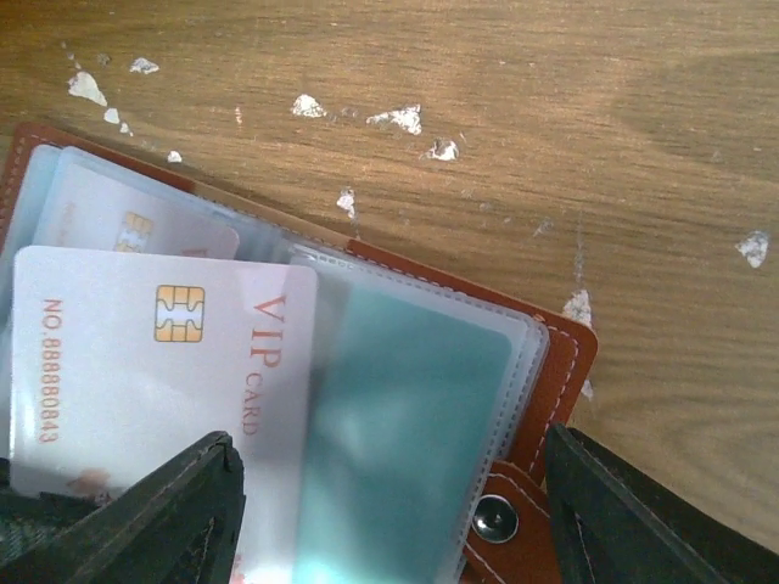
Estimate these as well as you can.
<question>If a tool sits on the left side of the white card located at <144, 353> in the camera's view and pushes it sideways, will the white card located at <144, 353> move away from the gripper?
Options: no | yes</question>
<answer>no</answer>
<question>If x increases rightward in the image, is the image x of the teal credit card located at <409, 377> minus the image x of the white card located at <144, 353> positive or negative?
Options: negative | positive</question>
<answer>positive</answer>
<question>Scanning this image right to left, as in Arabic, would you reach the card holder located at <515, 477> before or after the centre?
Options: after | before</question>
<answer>before</answer>
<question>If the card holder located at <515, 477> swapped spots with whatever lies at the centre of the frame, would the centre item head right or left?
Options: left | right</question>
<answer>right</answer>
